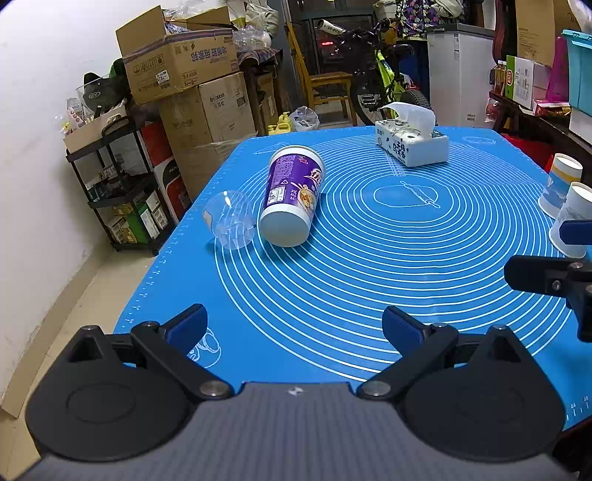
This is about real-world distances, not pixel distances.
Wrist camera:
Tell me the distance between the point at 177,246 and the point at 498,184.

18.3 inches.

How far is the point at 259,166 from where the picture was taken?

18.9 inches.

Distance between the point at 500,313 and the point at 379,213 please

7.1 inches.

